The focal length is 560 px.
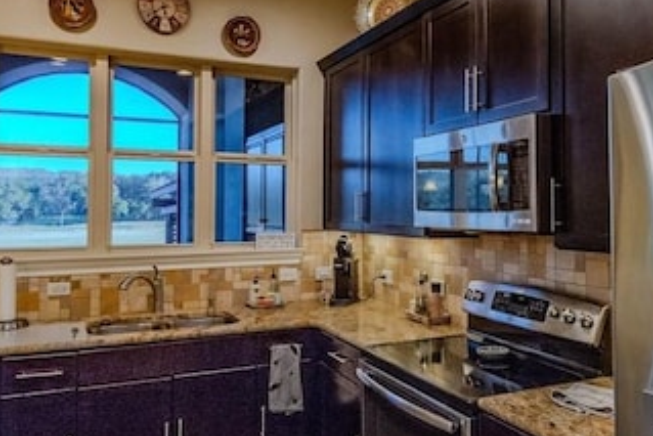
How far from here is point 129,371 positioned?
2513 millimetres

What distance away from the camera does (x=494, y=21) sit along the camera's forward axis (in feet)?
7.17

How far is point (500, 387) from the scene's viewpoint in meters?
1.79

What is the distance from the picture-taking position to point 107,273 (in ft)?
10.1

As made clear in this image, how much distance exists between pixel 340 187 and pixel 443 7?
1.23m

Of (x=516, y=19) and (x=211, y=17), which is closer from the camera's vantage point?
(x=516, y=19)

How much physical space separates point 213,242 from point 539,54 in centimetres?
217

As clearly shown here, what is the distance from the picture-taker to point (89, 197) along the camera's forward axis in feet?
10.3

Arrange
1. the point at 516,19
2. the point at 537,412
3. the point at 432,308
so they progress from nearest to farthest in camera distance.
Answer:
the point at 537,412
the point at 516,19
the point at 432,308

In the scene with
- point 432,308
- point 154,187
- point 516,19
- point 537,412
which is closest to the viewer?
point 537,412

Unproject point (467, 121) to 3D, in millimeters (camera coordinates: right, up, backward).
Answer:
(575, 387, -2305)

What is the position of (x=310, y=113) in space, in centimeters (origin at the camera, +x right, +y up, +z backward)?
(-11, 66, -361)

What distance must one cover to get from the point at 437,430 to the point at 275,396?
3.58ft

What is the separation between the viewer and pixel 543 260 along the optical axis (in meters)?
2.32

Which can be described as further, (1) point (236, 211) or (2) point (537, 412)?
(1) point (236, 211)

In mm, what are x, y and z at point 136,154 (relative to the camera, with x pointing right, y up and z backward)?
(-1114, 363, -3279)

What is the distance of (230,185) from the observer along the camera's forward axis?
3557 millimetres

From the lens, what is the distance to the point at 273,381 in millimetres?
2740

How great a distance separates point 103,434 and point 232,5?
2486 millimetres

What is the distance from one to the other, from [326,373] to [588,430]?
61.5 inches

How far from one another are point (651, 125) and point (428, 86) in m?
1.55

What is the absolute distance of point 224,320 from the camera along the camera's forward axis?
10.3ft

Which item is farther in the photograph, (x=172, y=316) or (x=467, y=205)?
(x=172, y=316)
